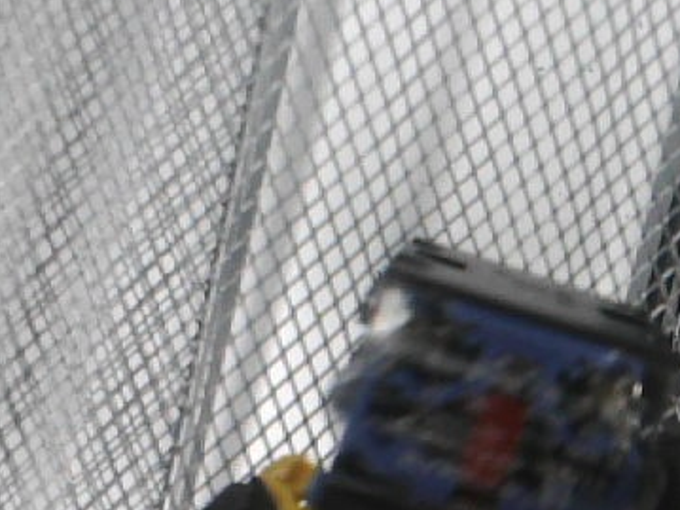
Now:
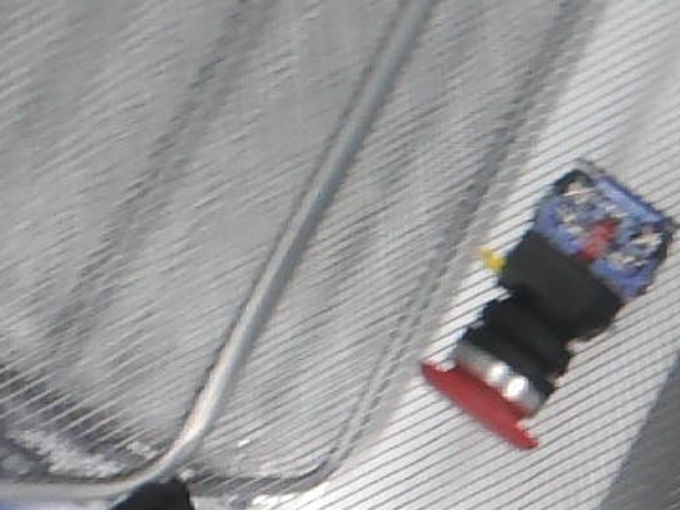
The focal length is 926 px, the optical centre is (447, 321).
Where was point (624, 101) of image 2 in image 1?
out of view
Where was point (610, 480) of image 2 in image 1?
out of view
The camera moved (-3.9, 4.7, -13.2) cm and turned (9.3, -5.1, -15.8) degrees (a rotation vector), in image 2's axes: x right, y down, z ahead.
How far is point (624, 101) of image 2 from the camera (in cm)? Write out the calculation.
Match in image 1: out of view, so can't triangulate
Estimated depth ~ 36.1 cm
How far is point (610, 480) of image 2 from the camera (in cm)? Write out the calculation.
Match in image 1: out of view, so can't triangulate
Estimated depth ~ 35.0 cm
